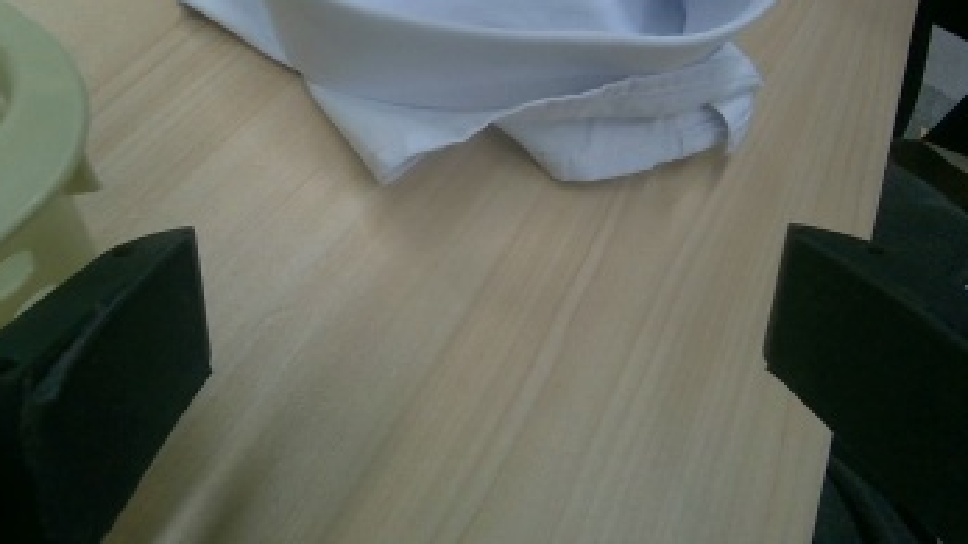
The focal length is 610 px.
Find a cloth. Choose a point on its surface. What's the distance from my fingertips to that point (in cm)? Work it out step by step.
Where the fingertips would meet: pixel (482, 244), depth ≈ 11.2 cm
Cloth: pixel (520, 4), depth ≈ 17.6 cm
Forward = object depth - fingertip depth = 17.6 - 11.2 = 6.4 cm
Right of the fingertips ≈ 1.7 cm
Down from the fingertips ≈ -6.6 cm
Distance = sqrt(forward^2 + right^2 + down^2) = sqrt(6.4^2 + 1.7^2 + (-6.6)^2) = 9.3 cm
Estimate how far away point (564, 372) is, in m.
0.162
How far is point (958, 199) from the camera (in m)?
0.374
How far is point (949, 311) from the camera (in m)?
0.068
